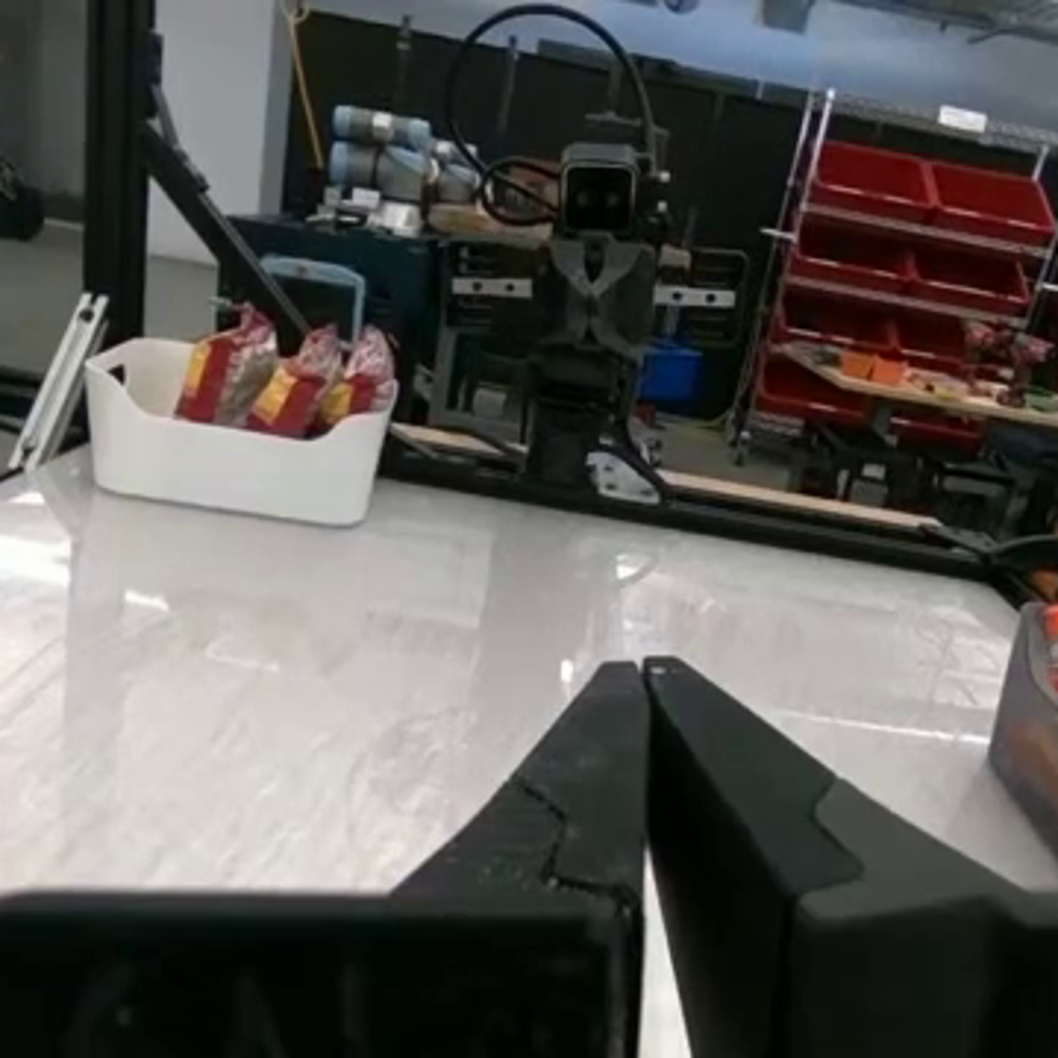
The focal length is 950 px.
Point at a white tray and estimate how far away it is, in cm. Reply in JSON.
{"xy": [174, 459], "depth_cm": 60.2}
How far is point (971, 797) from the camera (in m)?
0.451
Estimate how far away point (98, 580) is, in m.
0.500
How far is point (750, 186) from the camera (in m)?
4.228
